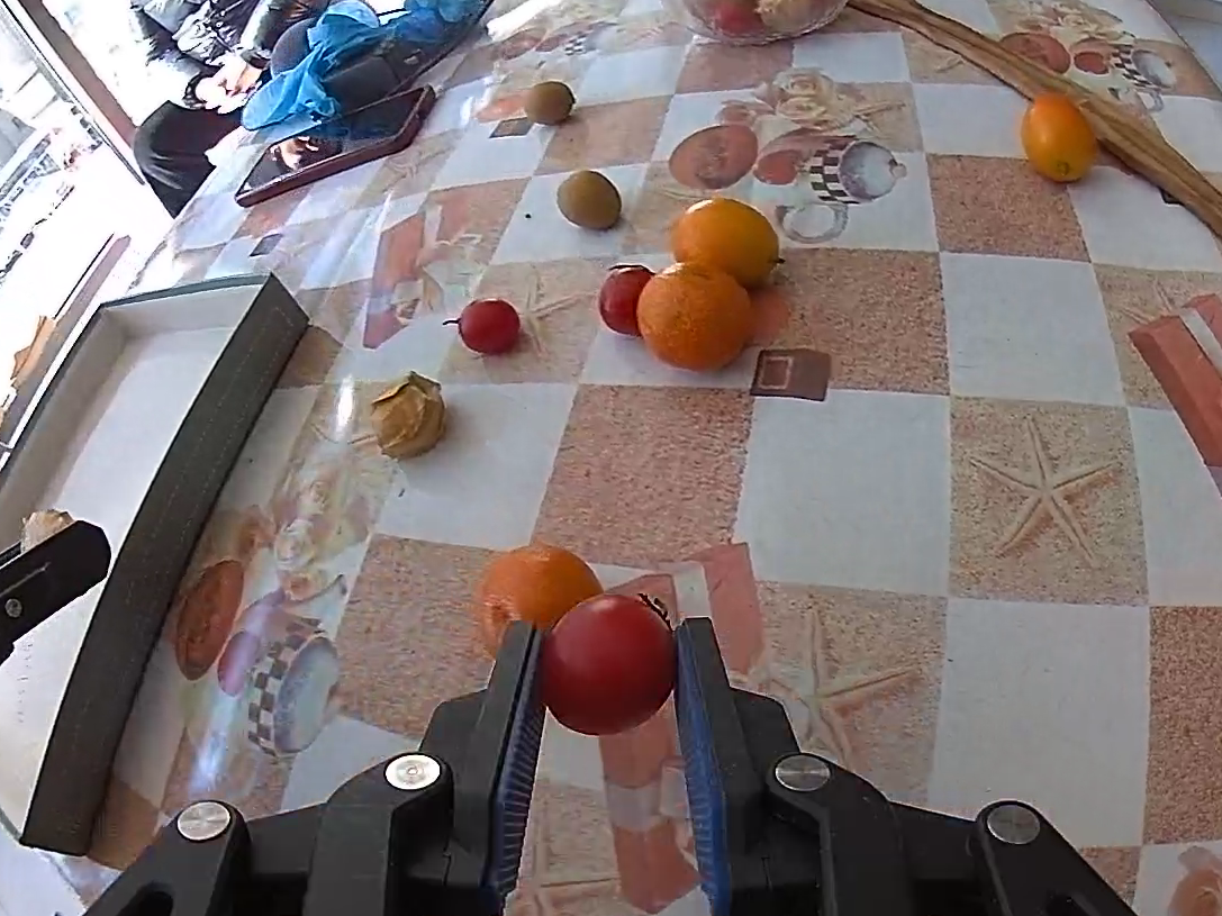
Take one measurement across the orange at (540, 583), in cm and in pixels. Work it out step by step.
True span ≈ 3.4 cm
Opposite edges: (473, 607), (590, 567)
Span in the image = √((590 - 473)² + (607 - 567)²) = 124 px
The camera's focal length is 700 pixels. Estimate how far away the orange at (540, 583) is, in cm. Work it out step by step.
Depth = focal length × true span / span in the image = 700 × 3.4 / 124 = 19.2 cm
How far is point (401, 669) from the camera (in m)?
0.208
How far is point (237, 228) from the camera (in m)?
0.431
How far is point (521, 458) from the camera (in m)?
0.238
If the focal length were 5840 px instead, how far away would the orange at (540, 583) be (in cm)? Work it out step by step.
Depth = focal length × true span / span in the image = 5840 × 3.4 / 124 = 160.1 cm
